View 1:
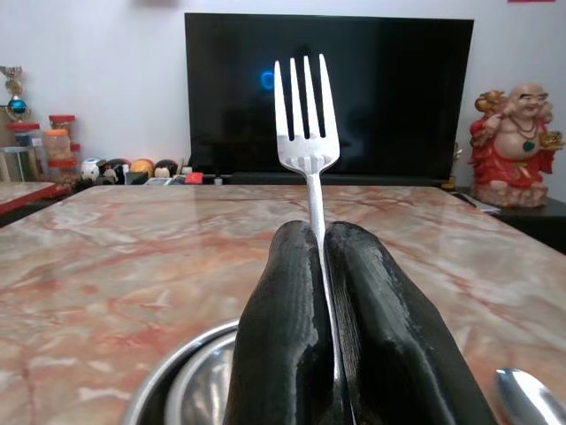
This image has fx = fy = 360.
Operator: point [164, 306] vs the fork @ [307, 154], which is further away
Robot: point [164, 306]
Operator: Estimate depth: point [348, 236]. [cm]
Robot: 8.3 centimeters
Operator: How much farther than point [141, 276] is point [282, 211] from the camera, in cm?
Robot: 26.6 centimeters
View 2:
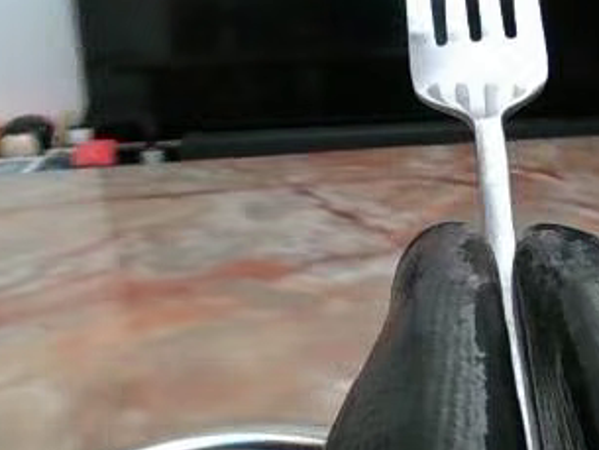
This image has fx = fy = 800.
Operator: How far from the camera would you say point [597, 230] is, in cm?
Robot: 58.3 centimeters
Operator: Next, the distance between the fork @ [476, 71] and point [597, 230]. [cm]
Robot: 50.0 centimeters
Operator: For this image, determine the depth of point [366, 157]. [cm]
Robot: 87.8 centimeters
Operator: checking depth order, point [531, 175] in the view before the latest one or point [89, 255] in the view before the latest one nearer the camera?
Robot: point [89, 255] in the view before the latest one
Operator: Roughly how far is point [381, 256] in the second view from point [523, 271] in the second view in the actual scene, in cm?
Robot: 48.7 centimeters
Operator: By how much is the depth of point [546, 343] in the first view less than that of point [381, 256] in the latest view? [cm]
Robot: 26.0 centimeters
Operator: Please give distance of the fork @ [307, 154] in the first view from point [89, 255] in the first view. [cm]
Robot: 45.8 centimeters
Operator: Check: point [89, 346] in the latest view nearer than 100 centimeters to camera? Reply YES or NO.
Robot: YES
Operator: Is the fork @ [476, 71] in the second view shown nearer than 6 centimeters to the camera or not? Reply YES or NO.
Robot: NO
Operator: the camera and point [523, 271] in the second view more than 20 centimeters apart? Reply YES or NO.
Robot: NO
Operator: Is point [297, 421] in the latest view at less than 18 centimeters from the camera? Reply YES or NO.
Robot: NO
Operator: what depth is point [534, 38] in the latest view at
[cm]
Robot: 12.5 centimeters
